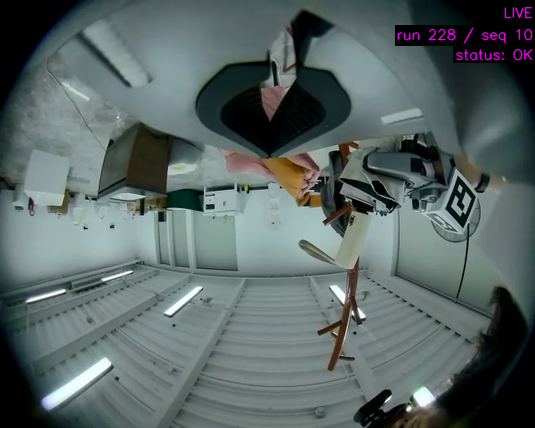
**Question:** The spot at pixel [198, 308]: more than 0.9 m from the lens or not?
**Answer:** yes

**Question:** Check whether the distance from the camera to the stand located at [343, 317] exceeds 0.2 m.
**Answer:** yes

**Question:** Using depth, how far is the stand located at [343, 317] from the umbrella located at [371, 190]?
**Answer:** 0.43 m

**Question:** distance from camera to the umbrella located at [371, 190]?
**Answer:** 0.14 m

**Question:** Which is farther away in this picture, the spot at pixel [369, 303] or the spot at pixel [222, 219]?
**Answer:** the spot at pixel [222, 219]

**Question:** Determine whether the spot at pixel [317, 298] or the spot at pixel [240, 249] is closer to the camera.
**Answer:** the spot at pixel [317, 298]

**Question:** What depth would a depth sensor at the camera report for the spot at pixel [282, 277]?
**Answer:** 3.43 m

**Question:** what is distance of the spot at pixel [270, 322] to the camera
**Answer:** 1.87 m

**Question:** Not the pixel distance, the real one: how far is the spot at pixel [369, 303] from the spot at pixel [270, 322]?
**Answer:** 2.14 m

